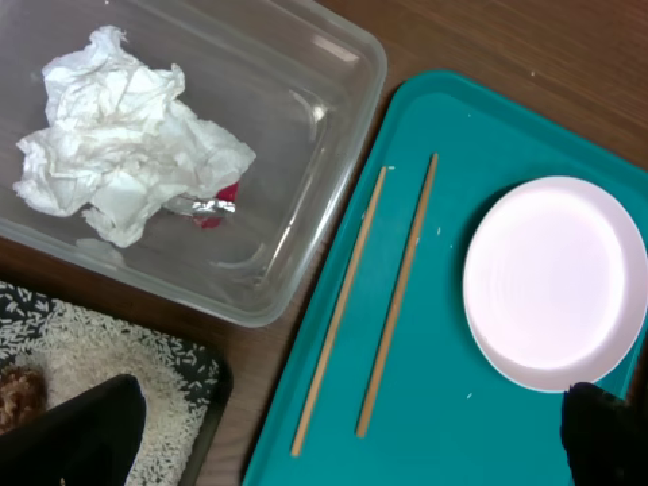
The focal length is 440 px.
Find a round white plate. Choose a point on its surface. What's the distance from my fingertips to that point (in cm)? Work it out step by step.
Where the fingertips would meet: pixel (351, 399), depth ≈ 9.5 cm
Round white plate: pixel (556, 284), depth ≈ 39.5 cm
Forward = object depth − fingertip depth = 39.5 − 9.5 = 30.0 cm
Right of the fingertips ≈ 18.3 cm
Down from the fingertips ≈ 0.2 cm
Total distance = √(forward² + right² + down²) = √(30.0² + 18.3² + 0.2²) = 35.1 cm
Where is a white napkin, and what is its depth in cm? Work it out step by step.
Pixel: (127, 153)
Opposite edges: (42, 211), (184, 84)
Span in the image = √((184 − 42)² + (211 − 84)²) = 191 px
Actual span ≈ 11.6 cm
Distance = focal length × actual span / span in the image = 440 × 11.6 / 191 = 26.7 cm
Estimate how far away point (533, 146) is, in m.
0.40
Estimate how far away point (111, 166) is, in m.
0.26
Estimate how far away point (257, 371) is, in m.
0.34
